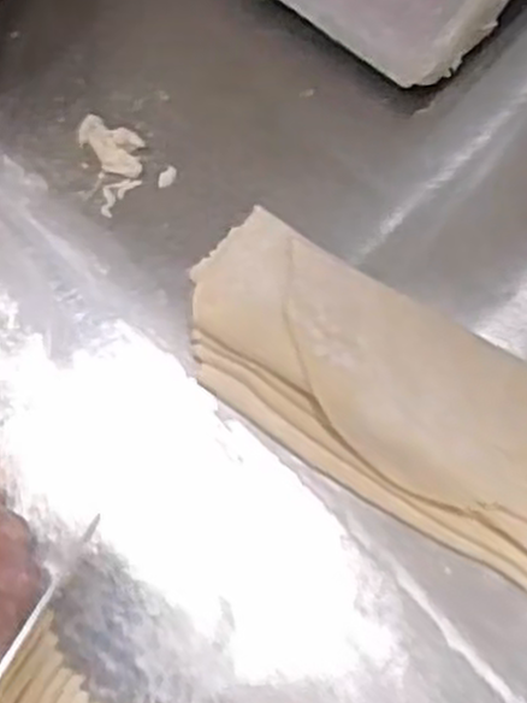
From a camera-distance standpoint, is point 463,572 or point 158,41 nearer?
point 463,572

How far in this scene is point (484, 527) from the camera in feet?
1.436

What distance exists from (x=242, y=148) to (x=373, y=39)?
9.2 cm

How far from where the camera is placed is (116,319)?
18.58 inches

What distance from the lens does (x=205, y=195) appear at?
0.500 m

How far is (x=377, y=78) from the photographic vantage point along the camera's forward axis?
0.517 metres

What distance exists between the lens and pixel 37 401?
46.0 centimetres

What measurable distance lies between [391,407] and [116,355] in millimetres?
136

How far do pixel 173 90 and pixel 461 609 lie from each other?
29.7 centimetres

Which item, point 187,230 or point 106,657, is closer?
point 106,657

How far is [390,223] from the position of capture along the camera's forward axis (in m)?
0.524

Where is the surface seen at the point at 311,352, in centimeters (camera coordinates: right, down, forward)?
(2.1, -0.1, 44.2)

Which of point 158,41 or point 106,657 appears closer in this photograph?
point 106,657

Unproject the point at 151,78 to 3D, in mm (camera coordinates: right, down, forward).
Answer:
(-64, -156, 507)

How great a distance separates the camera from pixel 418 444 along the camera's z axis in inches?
17.21

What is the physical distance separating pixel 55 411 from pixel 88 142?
146mm

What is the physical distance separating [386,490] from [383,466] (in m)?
0.011

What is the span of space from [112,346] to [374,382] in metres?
0.131

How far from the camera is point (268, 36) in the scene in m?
0.517

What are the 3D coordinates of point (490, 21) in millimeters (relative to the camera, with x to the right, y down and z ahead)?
(120, -175, 481)

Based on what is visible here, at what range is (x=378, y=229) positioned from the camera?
0.523 m
